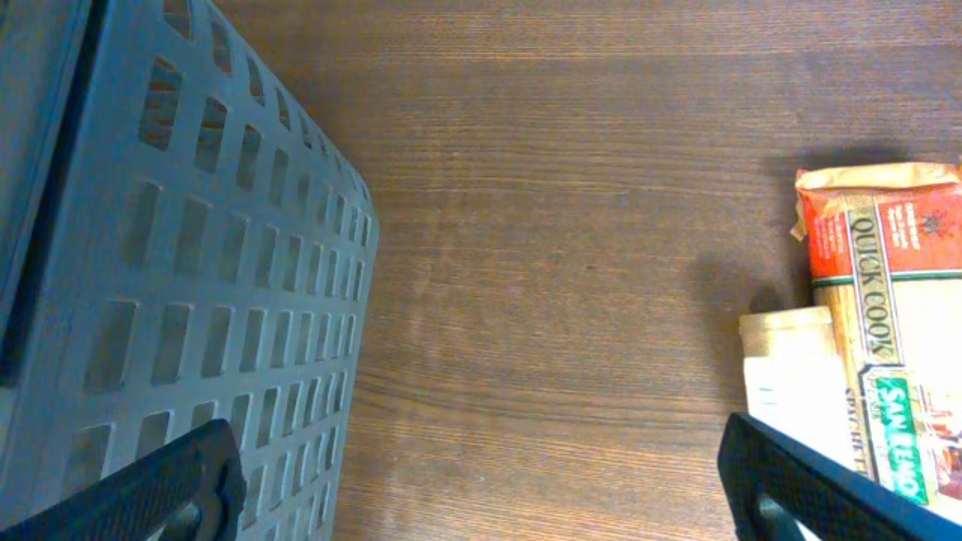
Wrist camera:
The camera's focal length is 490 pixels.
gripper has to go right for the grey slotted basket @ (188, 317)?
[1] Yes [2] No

[2] No

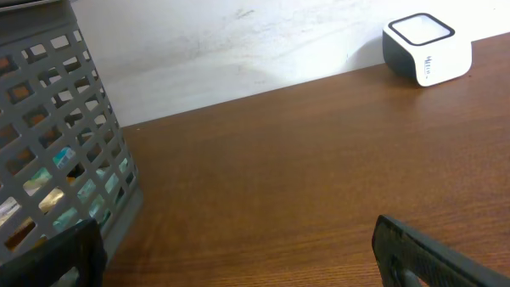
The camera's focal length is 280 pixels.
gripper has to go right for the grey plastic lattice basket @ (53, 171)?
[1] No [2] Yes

[1] No

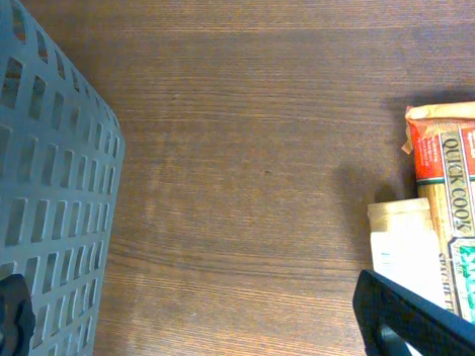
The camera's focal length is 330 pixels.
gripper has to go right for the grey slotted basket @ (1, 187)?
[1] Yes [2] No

[2] No

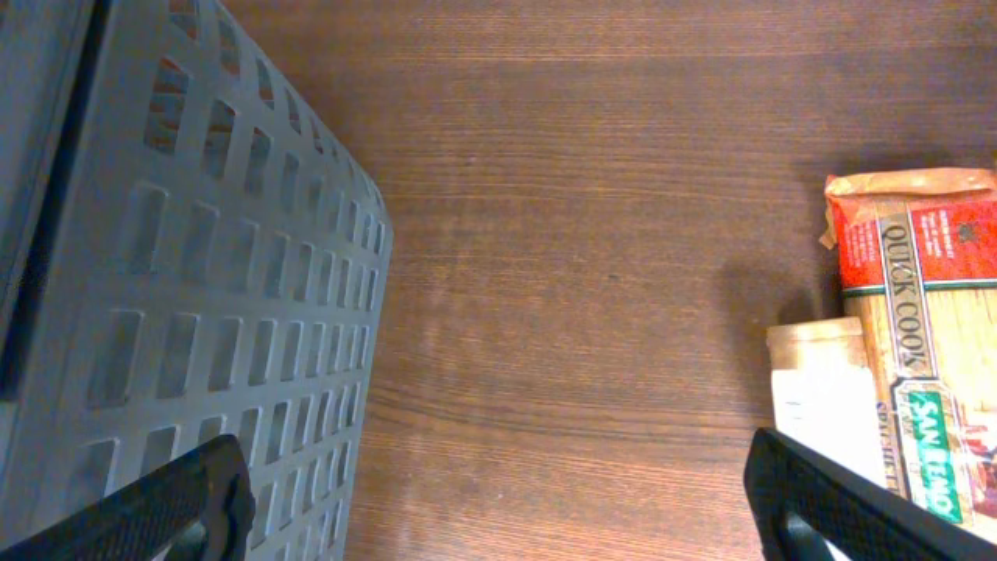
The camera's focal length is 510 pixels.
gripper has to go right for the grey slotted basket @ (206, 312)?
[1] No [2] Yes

[1] No

